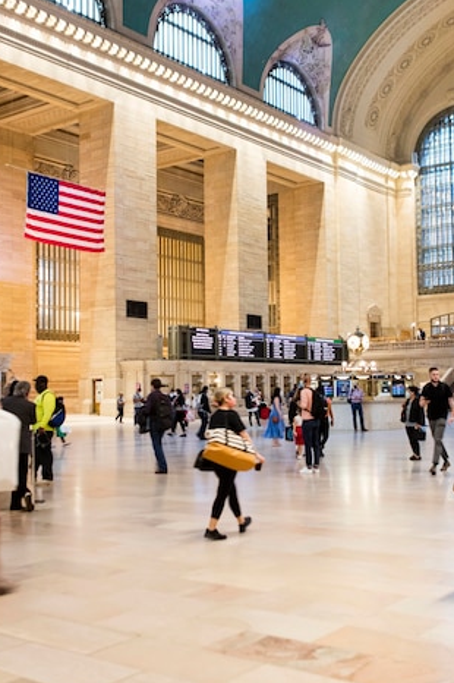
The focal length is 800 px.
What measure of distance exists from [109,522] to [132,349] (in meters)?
19.9

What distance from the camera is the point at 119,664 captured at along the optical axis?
3389 mm

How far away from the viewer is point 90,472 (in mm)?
11201

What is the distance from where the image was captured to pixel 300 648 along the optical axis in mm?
3556

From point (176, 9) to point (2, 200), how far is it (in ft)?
31.7

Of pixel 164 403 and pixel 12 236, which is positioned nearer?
pixel 164 403

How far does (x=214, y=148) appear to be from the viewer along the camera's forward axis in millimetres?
32595

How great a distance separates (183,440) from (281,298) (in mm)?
21751

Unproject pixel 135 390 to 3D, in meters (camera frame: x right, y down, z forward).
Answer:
(-2.95, 1.59, 25.94)

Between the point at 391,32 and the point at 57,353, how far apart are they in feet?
69.2

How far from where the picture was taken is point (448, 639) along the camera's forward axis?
3.64 m

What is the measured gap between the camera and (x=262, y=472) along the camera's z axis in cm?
1120

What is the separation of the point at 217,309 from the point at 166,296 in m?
8.61

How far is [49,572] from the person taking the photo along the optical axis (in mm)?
5199

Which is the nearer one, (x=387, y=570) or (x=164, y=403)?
(x=387, y=570)

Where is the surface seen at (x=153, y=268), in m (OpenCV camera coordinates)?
(-2.58, -2.52, 28.10)

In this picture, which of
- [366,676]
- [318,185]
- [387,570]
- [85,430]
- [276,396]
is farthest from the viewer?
[318,185]

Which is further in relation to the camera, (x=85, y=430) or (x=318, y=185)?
(x=318, y=185)

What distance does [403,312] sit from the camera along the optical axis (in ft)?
141

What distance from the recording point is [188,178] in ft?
136

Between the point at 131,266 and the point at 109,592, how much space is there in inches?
907

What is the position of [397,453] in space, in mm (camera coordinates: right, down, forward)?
(2920, 1918, 13665)

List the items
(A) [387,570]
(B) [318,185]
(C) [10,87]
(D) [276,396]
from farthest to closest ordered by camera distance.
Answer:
(B) [318,185]
(C) [10,87]
(D) [276,396]
(A) [387,570]
